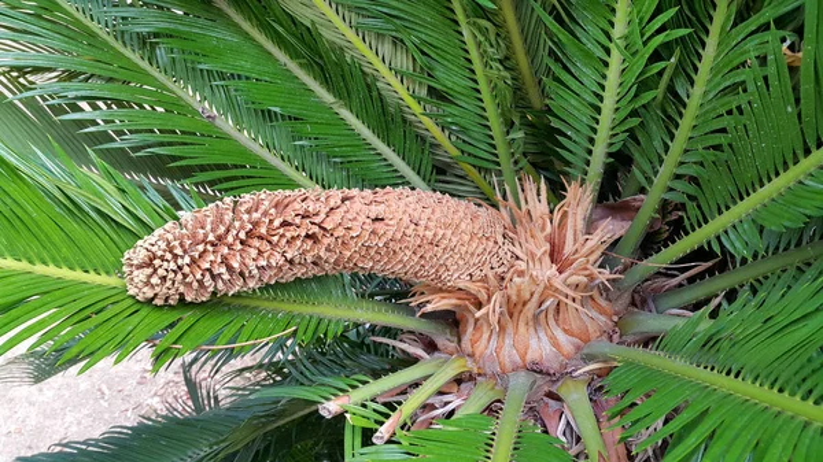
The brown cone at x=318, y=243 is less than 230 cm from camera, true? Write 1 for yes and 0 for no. 1
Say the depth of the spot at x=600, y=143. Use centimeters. Looks like 144.4 cm.
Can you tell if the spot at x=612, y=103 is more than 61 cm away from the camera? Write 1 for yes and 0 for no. 1
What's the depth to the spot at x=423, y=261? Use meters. That's 1.317 m.
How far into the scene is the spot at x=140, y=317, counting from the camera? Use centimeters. About 121.9 cm from the camera.
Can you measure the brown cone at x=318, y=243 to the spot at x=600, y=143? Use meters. I get 0.429 m.
